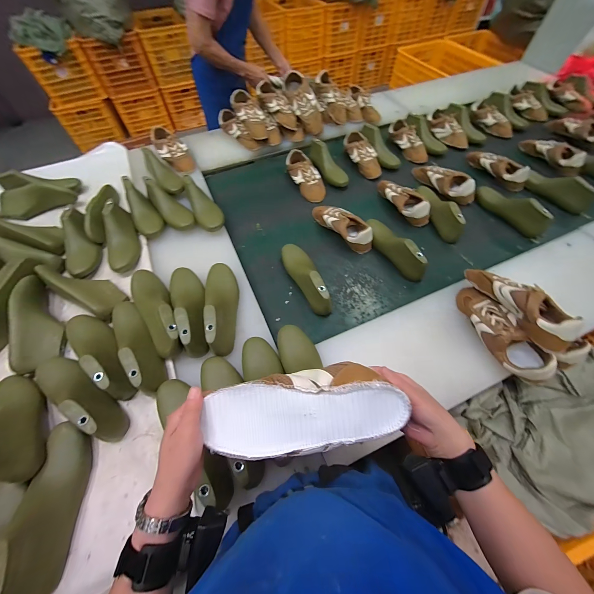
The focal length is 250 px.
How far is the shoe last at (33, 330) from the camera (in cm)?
59.8
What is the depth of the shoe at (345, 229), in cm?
83.7
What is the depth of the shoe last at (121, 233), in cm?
74.5
